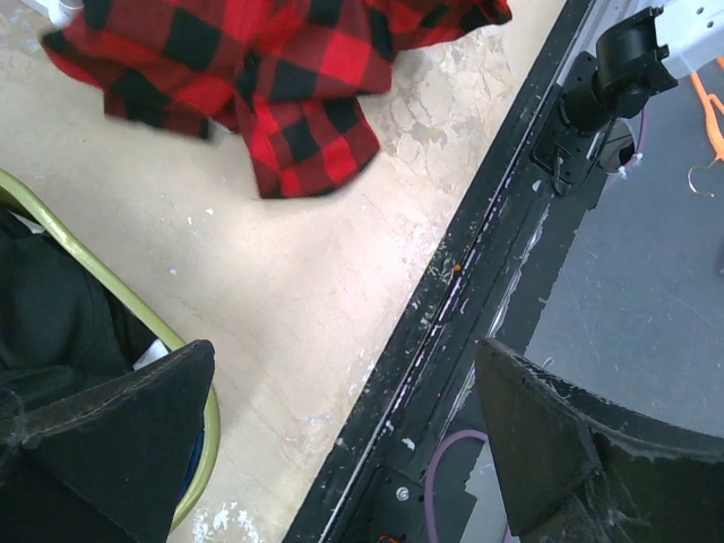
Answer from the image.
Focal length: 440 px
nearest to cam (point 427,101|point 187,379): point 187,379
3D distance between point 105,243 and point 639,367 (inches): 24.7
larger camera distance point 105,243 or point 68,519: point 105,243
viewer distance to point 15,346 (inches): 9.7
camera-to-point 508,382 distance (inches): 4.5
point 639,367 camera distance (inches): 21.7
